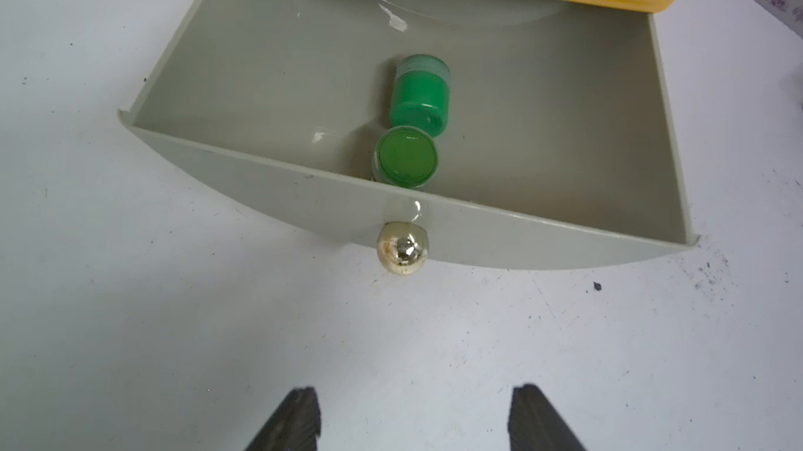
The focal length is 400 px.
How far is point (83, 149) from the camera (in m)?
0.235
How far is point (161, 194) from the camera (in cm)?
22.9
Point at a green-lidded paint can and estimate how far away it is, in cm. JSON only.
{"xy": [421, 92], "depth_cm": 23.2}
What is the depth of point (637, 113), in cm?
18.9
